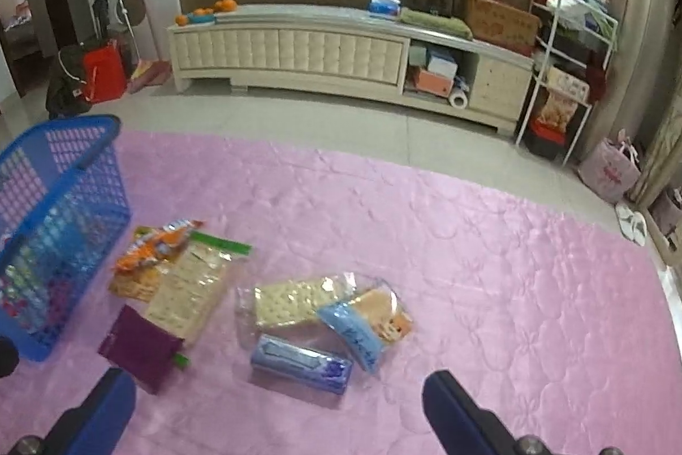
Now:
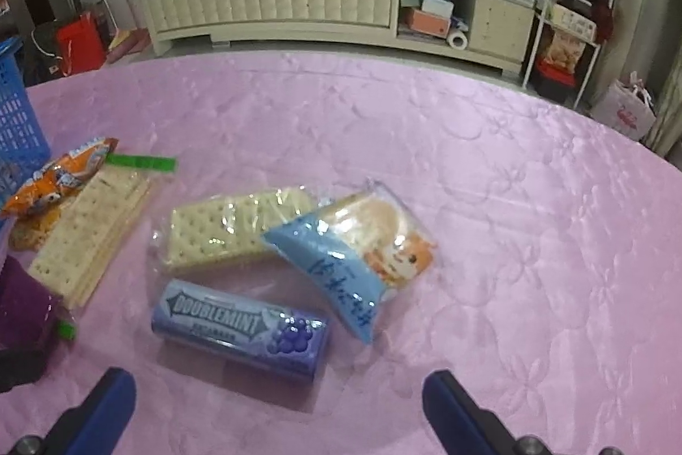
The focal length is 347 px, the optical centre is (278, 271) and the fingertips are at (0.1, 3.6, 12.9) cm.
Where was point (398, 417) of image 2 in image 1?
[389, 415]
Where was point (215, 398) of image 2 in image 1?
[285, 403]
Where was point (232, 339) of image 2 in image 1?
[301, 369]
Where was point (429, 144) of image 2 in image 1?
[418, 244]
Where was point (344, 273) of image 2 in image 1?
[362, 336]
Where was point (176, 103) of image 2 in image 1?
[237, 189]
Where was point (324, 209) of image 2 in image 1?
[351, 296]
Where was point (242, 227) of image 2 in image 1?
[302, 303]
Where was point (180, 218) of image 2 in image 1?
[262, 294]
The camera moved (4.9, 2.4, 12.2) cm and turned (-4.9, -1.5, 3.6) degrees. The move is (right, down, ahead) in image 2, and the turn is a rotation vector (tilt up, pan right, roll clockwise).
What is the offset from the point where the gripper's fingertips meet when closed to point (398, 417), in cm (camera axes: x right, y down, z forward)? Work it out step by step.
Match in image 1: (389, 415)
Lens distortion: too large to triangulate
Estimated depth ≈ 13.6 cm
Right of the camera ≈ 5.3 cm
Down from the camera ≈ 6.4 cm
Offset = (right, down, depth) − fingertips = (5.3, 6.4, 13.6) − (0.1, 3.6, 12.9) = (5.2, 2.8, 0.7) cm
Between the fingers? no
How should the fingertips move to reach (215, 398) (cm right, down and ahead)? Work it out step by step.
Match in image 1: (285, 403)
Lens distortion: too large to triangulate
Estimated depth ≈ 14.9 cm
Right of the camera ≈ -2.9 cm
Down from the camera ≈ 5.8 cm
Offset = (right, down, depth) − fingertips = (-2.9, 5.8, 14.9) − (0.1, 3.6, 12.9) = (-3.0, 2.2, 2.0) cm
Between the fingers? no
